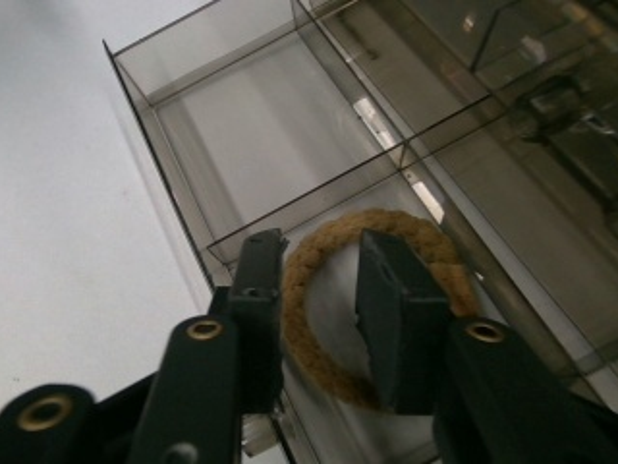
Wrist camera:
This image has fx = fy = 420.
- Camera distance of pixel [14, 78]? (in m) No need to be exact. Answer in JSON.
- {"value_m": 0.17}
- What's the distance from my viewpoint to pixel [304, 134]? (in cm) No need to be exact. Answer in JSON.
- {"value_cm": 15}
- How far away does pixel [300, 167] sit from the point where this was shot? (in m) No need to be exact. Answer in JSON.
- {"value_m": 0.14}
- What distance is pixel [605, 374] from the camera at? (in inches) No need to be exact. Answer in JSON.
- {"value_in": 4}
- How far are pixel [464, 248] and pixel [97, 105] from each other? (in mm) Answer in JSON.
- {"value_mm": 148}
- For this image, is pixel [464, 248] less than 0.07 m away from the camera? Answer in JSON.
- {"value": false}
